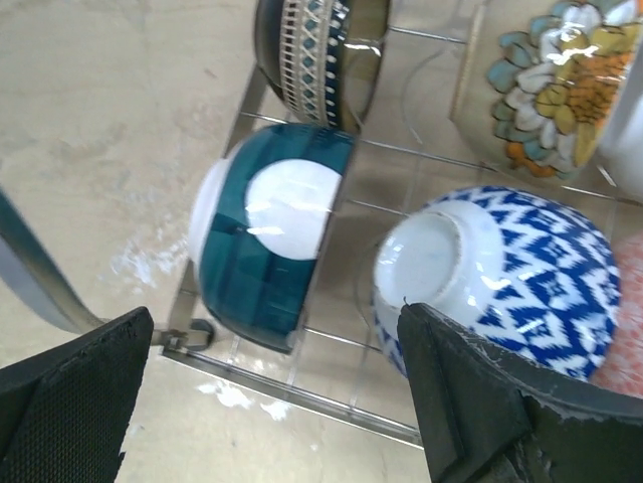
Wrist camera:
**Question:** Looking at this photo, what's the depth of the surface at 81,213? No need to be exact.
**Answer:** That's 34 centimetres.

**Question:** Between the surface at 556,316 and the surface at 426,87, how far is it? No need to be exact.
**Answer:** Roughly 22 centimetres in a straight line.

**Question:** How far does the camera sit from the surface at 304,389? No need to be exact.
**Answer:** That's 29 centimetres.

**Question:** i need the depth for the surface at 76,132
No need to be exact.
**Answer:** The surface at 76,132 sits about 35 centimetres away.

**Question:** Give me the difference in range between the surface at 351,384 and the surface at 556,316, the first being farther. No need to be exact.
**Answer:** About 13 centimetres further away.

**Question:** How much further from the lens than the surface at 444,382 is the surface at 426,87? No need to be exact.
**Answer:** It's 23 centimetres farther away.

**Question:** Quick check: how far is the surface at 81,213 from the surface at 444,382? No need to be exact.
**Answer:** Somewhere around 33 centimetres.

**Question:** Taking depth into account, what's the distance between the surface at 76,132 and the surface at 351,384? No need to be exact.
**Answer:** About 30 centimetres, straight-line.

